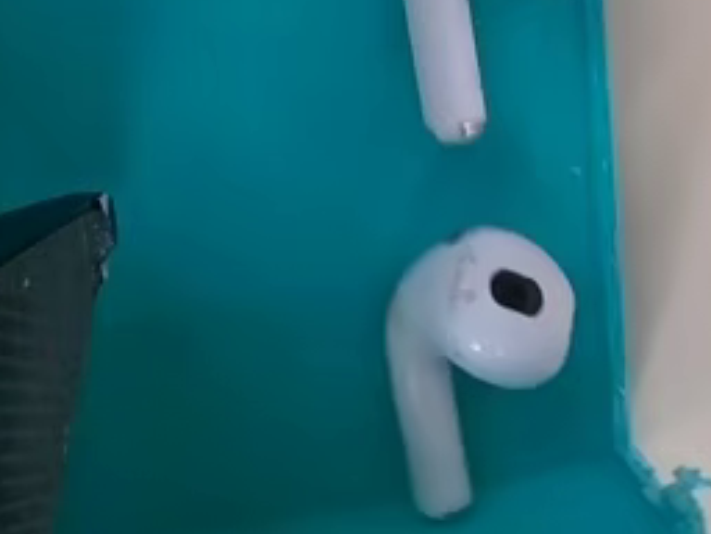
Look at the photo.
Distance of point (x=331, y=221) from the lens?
Looks like 13.5 cm.
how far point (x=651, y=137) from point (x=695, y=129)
Best guess: 0.6 cm.
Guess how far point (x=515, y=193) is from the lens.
Its depth is about 13.7 cm.
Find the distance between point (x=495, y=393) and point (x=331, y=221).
Somewhere around 3.1 cm.
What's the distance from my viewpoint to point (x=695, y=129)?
Approximately 13.5 cm.
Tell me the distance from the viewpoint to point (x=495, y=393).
Somewhere near 14.2 cm.
